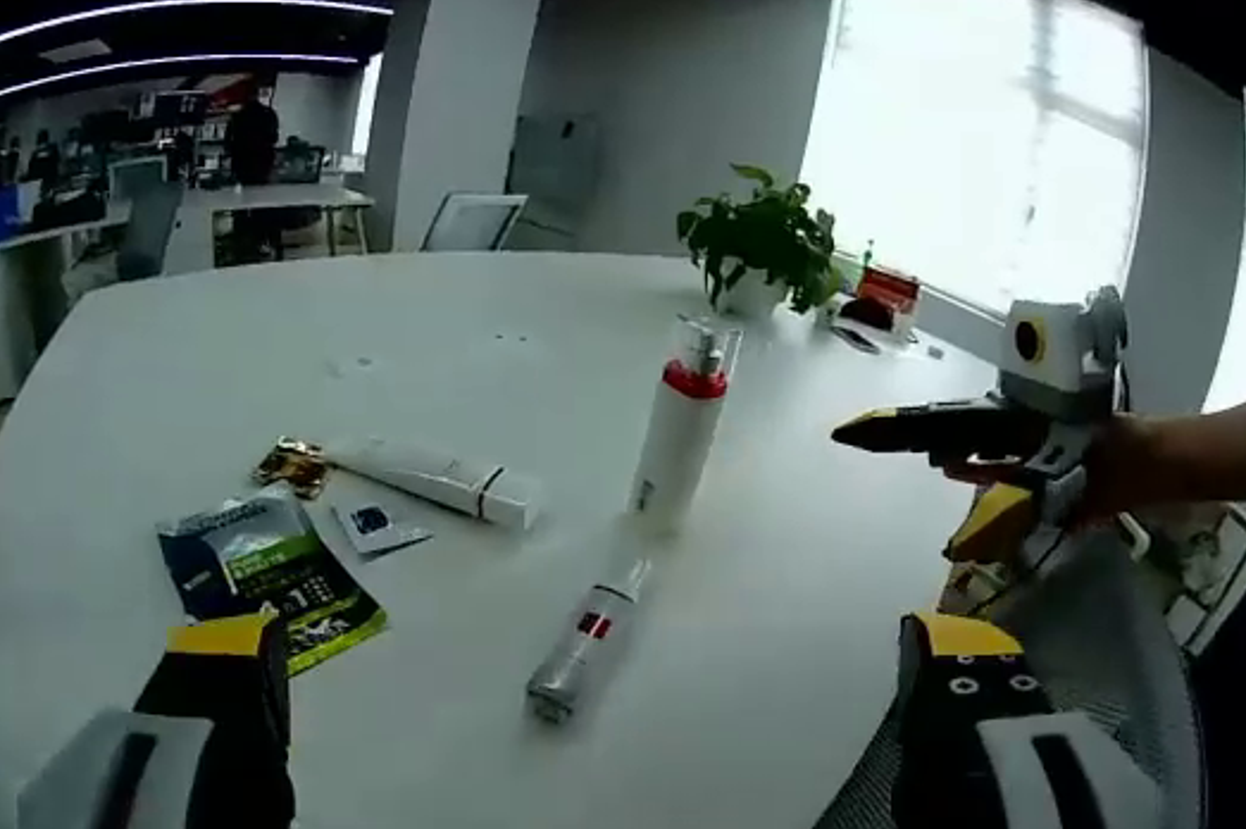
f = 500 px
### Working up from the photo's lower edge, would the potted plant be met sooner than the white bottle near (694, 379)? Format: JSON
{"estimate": "no"}

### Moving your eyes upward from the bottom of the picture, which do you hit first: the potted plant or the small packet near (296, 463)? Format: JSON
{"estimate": "the small packet"}

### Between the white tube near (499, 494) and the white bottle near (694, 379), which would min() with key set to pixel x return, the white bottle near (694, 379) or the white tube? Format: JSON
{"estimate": "the white tube"}

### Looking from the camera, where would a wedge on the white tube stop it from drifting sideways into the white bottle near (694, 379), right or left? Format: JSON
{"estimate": "right"}

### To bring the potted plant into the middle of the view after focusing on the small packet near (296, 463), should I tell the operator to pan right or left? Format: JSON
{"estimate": "right"}

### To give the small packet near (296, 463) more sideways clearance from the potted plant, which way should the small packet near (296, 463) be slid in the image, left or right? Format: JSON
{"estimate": "left"}

